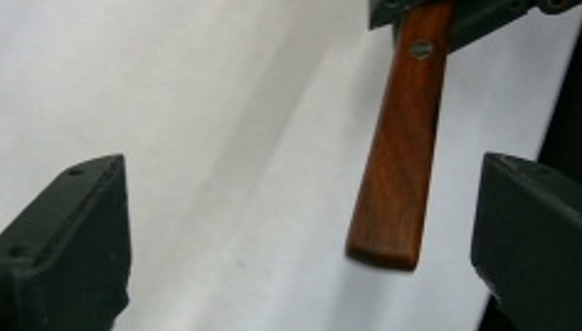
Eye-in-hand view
Work out which of the point at <92, 137> and the point at <514, 50> is closer to the camera.
point at <92, 137>
Could you estimate how far the point at <565, 48> is from the camera, in inches? Digits only.
8.9
What depth does the camera see the point at <307, 287> at, in inches? Digits only.
7.6
The point at <363, 302> — depth, in inches? Digits only.
7.7
Seen from the camera, which is farther off, the point at <139, 90> or the point at <570, 48>?
point at <570, 48>
Can you measure the point at <92, 137> to the point at <139, 90>, in inches? Digits only.
0.9
